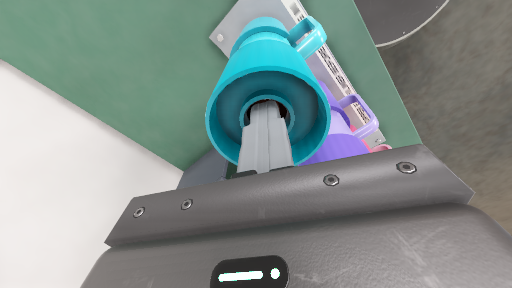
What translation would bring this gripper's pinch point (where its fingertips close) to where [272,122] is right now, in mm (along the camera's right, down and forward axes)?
(2, 11, -34)

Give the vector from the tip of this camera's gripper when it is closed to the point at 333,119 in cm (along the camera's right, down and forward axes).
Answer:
(9.8, -0.9, 10.7)

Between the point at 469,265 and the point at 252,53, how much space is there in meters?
0.136

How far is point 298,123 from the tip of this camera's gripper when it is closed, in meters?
0.029

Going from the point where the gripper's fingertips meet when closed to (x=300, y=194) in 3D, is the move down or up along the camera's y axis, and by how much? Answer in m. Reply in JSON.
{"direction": "down", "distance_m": 0.040}

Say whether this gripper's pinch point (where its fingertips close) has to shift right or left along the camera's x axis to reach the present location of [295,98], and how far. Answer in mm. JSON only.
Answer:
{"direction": "right", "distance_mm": 22}

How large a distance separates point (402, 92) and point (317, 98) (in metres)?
1.318

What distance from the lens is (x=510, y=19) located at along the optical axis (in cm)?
89.0

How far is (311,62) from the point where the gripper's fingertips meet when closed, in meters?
0.251

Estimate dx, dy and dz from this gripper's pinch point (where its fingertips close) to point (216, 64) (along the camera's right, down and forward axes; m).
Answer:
(-0.085, -0.130, 0.214)

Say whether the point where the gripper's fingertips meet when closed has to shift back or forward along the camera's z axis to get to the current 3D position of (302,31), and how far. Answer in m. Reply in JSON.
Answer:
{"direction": "forward", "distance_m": 0.094}

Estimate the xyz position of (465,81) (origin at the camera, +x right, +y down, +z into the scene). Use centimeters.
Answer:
(120.1, -35.8, 107.4)

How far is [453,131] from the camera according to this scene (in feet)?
4.214

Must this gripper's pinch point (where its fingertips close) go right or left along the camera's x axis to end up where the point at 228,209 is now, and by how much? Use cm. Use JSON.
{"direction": "left", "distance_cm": 1.7}

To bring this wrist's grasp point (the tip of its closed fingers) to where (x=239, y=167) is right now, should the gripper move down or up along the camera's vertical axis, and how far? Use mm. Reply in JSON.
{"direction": "down", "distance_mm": 37}

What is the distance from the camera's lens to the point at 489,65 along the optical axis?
3.340ft

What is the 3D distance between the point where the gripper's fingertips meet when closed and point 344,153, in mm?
102

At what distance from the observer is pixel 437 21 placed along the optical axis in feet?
2.962

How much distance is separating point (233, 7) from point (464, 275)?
36.6 centimetres

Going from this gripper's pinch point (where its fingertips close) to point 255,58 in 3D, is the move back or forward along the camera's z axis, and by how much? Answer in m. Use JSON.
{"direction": "back", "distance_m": 0.030}
